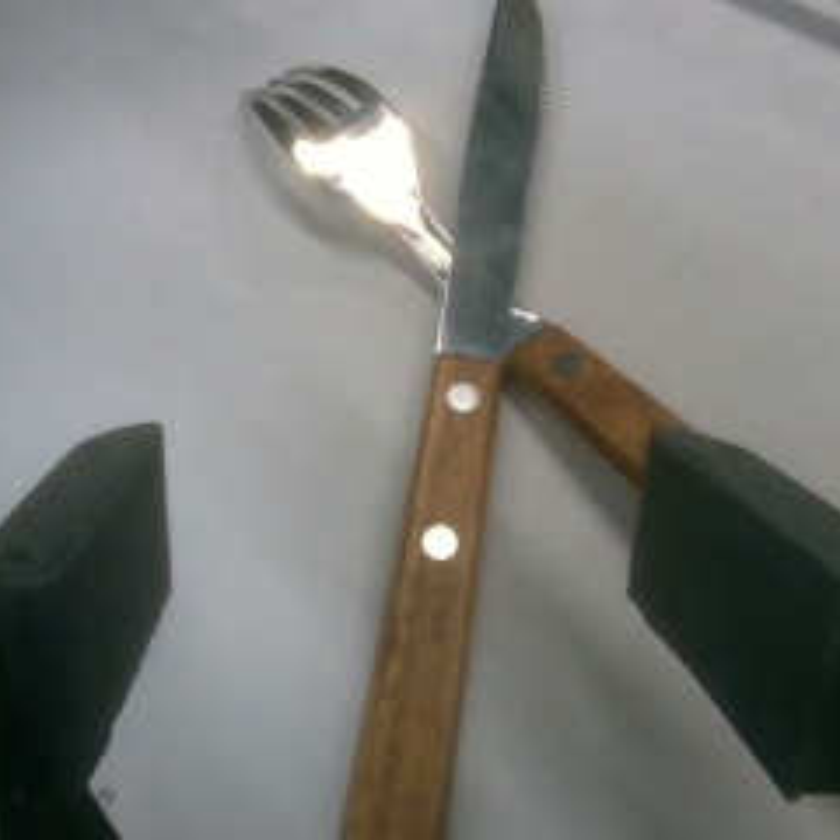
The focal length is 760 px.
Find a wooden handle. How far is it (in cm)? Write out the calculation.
Pixel: (411, 708)
Endpoints: (391, 596), (474, 610)
Size in the image = √((474 − 391)² + (610 − 596)²) = 84 px
Real size ≈ 1.4 cm
Distance = focal length × real size / size in the image = 760 × 1.4 / 84 = 12.7 cm
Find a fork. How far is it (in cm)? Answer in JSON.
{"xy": [334, 124], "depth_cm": 16.7}
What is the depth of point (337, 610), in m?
0.139
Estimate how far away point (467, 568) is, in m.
0.127
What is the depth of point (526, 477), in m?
0.142
